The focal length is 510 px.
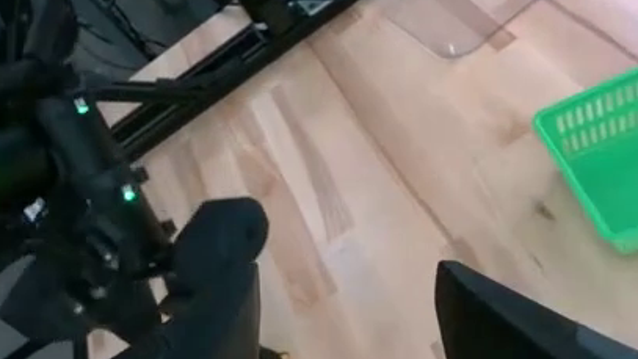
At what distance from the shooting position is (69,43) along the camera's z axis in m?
0.295

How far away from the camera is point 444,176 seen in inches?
17.69

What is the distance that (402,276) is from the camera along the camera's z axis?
16.38 inches

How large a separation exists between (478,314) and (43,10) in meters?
0.288

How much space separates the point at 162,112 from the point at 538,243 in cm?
50.1

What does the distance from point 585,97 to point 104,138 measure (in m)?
0.326

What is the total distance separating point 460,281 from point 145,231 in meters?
0.261

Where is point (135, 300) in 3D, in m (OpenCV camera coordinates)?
(-0.116, 0.076, 0.317)

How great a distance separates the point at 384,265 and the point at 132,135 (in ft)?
1.383

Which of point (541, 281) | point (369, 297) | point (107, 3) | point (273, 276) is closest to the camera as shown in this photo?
point (541, 281)

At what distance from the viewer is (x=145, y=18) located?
2801 millimetres

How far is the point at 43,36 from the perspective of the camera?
0.275 metres

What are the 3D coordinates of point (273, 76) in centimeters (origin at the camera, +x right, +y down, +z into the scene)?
(-5.6, -12.7, 63.8)

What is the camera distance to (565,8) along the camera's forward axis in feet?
1.609

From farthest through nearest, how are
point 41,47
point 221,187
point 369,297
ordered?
point 221,187 → point 369,297 → point 41,47

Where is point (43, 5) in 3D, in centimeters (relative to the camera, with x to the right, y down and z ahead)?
(-15.2, -9.6, 28.1)

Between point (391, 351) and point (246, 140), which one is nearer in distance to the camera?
point (391, 351)

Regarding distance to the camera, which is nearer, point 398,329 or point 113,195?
point 113,195

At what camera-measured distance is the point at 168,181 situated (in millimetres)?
622

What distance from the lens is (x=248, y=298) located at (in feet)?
0.290

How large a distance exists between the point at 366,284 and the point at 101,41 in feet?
5.322

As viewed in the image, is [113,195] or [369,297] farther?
[369,297]

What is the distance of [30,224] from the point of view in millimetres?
284
